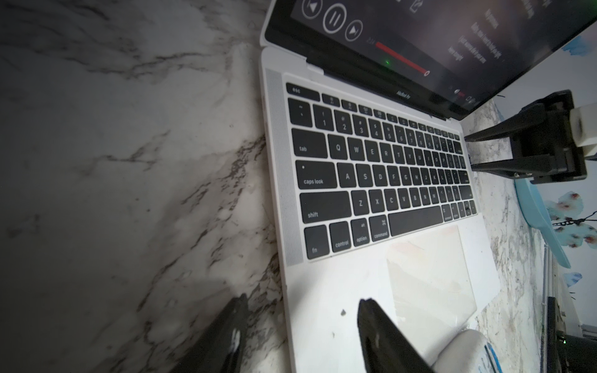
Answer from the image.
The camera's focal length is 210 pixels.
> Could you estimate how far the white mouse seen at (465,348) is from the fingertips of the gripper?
16.6cm.
